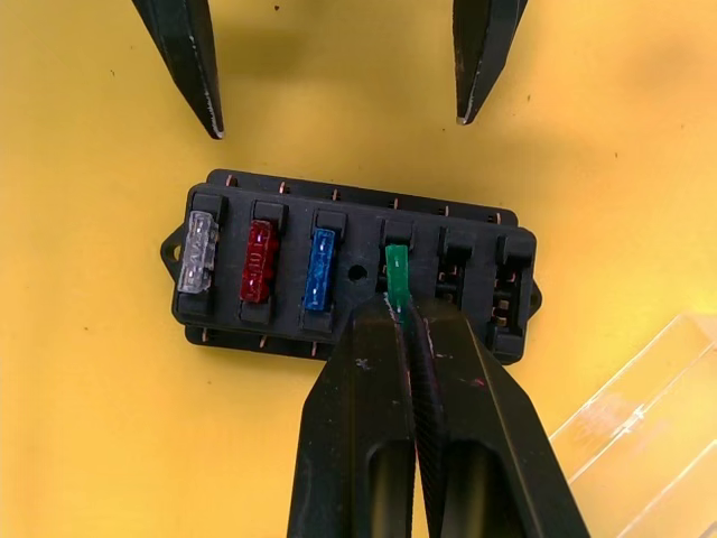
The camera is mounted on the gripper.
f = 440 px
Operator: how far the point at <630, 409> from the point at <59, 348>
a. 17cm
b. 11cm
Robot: a.
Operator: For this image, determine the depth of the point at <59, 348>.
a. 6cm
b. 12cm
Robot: b.
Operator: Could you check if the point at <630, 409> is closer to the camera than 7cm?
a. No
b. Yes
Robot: a.
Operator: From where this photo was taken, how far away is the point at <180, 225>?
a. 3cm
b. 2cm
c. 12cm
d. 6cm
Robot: c.
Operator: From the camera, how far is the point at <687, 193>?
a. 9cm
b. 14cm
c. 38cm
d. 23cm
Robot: b.
